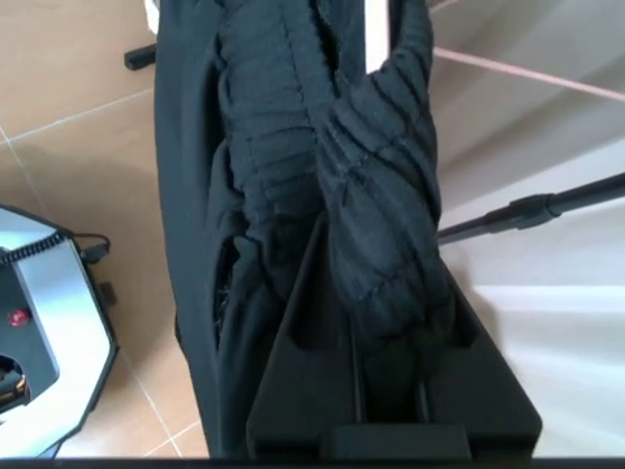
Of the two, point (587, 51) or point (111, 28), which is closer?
point (587, 51)

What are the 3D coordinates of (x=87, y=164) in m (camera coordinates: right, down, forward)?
(-0.568, -0.177, 1.097)

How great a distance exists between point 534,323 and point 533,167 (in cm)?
41.5

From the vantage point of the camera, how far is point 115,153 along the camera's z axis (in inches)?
44.02

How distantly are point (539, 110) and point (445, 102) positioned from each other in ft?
0.611

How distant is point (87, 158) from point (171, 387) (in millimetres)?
617

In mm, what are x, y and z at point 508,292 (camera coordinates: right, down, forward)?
(451, 133, 939)

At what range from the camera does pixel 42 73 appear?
1.101 meters

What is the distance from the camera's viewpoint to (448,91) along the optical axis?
827mm

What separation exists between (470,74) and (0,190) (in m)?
1.088

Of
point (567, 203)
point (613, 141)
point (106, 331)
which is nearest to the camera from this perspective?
point (567, 203)

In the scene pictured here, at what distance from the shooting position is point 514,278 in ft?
2.988

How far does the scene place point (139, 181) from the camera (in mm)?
1124

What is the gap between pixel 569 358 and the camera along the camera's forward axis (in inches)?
34.31

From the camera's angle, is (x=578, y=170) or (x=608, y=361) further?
(x=608, y=361)

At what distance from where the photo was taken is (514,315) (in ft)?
3.244

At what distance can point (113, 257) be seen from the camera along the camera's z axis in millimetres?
1078

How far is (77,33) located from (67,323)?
0.791 metres

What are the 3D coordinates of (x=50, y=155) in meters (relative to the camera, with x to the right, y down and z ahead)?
(-0.652, -0.197, 1.079)

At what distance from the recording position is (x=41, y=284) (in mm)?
809

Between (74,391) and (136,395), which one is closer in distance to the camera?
(74,391)

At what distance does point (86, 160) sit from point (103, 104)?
0.158m

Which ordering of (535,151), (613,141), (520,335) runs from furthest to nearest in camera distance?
1. (520,335)
2. (535,151)
3. (613,141)
